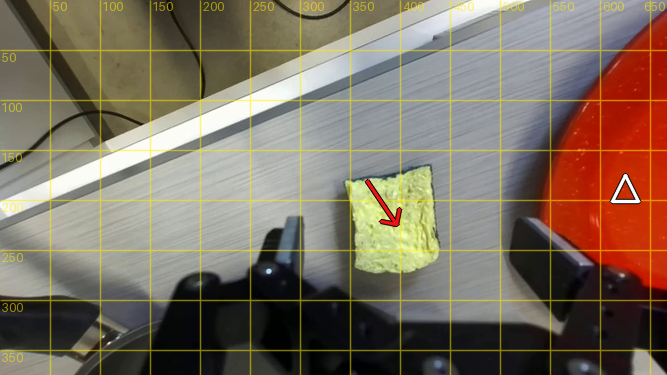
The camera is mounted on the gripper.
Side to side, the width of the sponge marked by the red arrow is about 1.9 inches.
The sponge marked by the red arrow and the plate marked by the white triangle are 5.6 inches apart.
